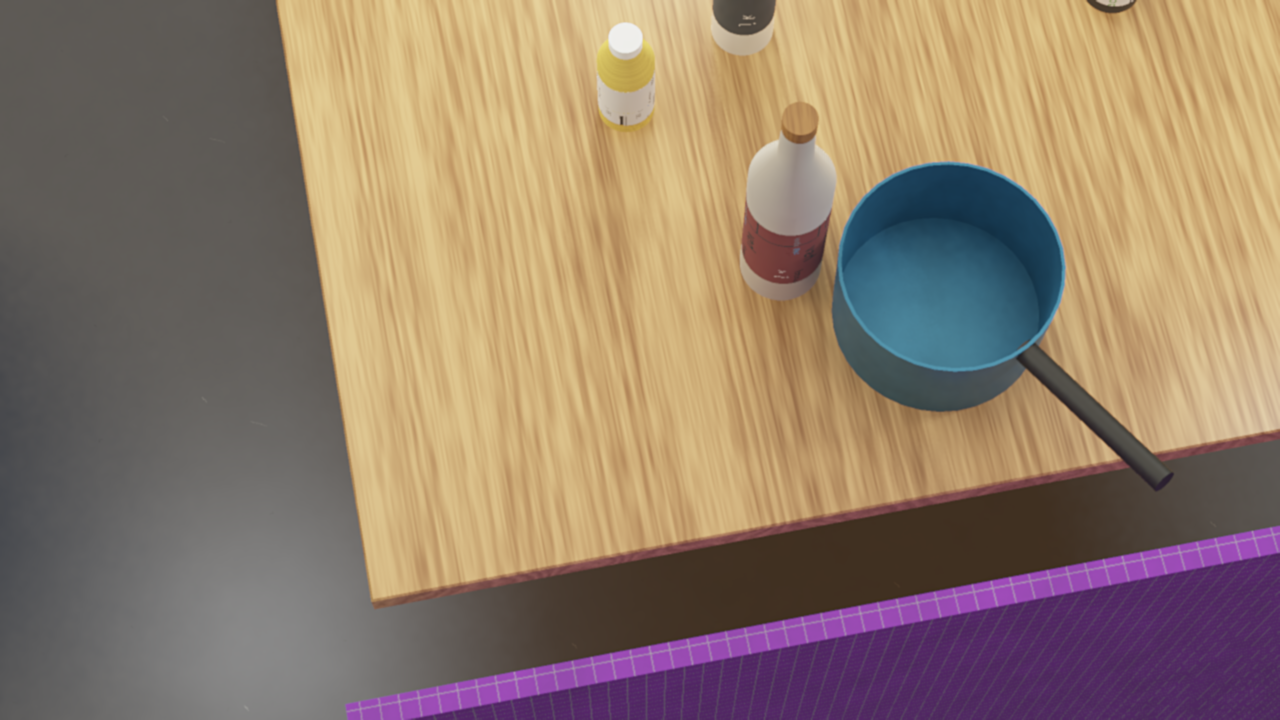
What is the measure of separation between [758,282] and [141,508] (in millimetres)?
953

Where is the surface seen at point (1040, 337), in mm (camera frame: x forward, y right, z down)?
(2054, 349, -20)

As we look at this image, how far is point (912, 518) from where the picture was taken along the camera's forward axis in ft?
9.058

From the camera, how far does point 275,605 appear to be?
2.726m

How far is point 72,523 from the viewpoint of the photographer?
2.761 meters

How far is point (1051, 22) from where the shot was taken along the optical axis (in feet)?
7.492

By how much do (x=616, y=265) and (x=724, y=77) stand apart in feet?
0.725

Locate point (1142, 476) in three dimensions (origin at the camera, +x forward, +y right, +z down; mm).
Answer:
(1982, 422, 98)

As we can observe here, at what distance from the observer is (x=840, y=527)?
108.55 inches

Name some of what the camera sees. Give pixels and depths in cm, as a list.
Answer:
- pot [960, 298]: 217.9 cm

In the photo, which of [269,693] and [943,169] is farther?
[269,693]

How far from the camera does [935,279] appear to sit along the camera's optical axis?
2185 mm

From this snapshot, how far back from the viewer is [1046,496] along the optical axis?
277.0 cm

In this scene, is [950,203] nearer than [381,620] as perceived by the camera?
Yes

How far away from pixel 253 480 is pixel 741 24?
35.88 inches

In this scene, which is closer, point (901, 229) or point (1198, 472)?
point (901, 229)

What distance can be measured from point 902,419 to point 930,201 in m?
0.205

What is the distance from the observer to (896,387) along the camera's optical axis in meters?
2.111
